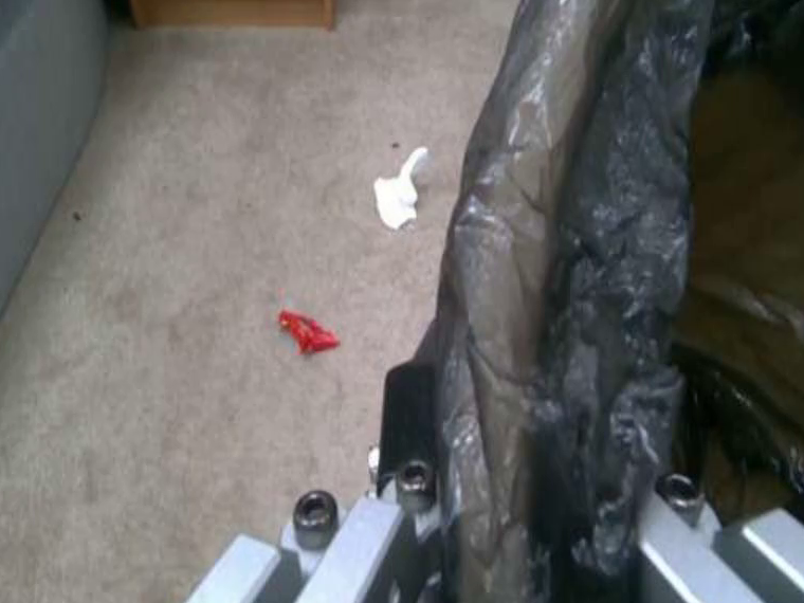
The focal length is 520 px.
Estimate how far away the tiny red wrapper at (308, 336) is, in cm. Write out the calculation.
True size ≈ 7.9 cm
Opposite edges: (278, 316), (327, 349)
Size in the image = √((327 - 278)² + (349 - 316)²) = 59 px
Distance = focal length · true size / size in the image = 520 · 7.9 / 59 = 69.6 cm
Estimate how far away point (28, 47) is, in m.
0.703
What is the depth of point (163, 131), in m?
0.901
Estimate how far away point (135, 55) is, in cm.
101.8
